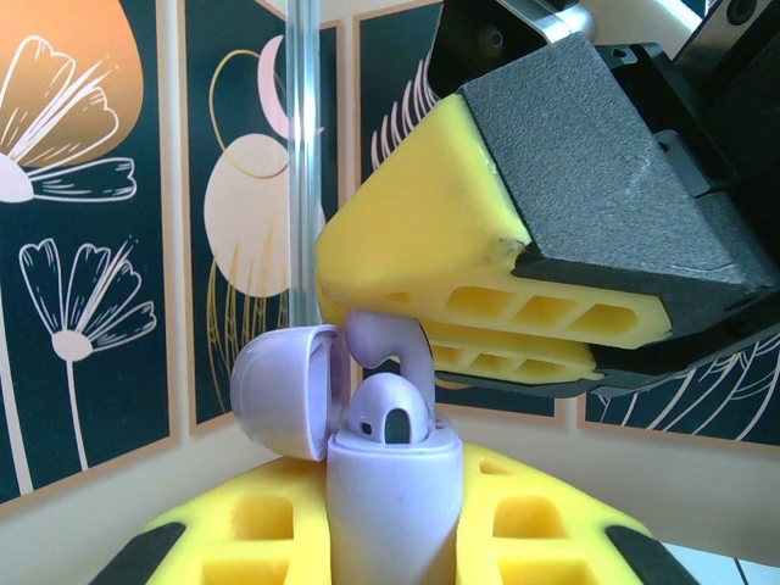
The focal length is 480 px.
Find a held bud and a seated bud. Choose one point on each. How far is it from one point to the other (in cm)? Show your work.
Held bud: at (388, 339), depth ≈ 9.0 cm
Seated bud: at (390, 422), depth ≈ 7.1 cm
Gap in the image plane ≈ 1.1 cm
Depth gap = 9.0 - 7.1 = 1.9 cm
Total distance = √(gap in the image plane² + depth gap²) = √(1.1² + 1.9²) = 2.2 cm
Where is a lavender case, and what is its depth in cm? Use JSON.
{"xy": [390, 500], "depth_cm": 6.3}
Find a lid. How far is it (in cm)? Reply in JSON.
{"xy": [283, 390], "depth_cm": 7.3}
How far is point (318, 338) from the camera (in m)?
0.085
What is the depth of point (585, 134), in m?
0.081
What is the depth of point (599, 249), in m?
0.072
